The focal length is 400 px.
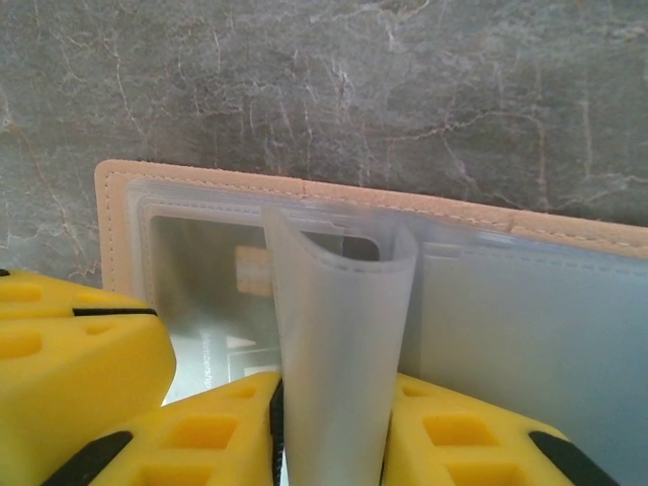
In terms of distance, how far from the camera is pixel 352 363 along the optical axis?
6.8 centimetres

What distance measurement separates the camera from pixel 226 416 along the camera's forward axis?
69mm

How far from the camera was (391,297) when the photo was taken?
0.07 metres

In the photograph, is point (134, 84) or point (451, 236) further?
point (134, 84)

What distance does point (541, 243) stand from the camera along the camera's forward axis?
2.91 inches

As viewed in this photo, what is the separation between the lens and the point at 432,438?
2.73 inches

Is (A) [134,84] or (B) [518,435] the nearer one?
(B) [518,435]

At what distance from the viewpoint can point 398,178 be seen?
0.08 metres

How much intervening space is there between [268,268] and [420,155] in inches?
1.66

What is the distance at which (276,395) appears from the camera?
0.08 metres

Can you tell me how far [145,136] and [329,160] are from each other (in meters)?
0.05

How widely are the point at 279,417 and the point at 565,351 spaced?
5.8 cm

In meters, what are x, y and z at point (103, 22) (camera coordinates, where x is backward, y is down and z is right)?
(-0.099, -0.055, -0.057)

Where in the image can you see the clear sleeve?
(339, 325)

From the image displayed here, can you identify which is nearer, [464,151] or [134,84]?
[464,151]

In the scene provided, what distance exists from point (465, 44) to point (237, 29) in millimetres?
49

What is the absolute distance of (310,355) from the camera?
7.0 cm

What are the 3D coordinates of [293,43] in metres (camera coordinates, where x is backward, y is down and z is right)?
(-0.083, -0.042, -0.007)
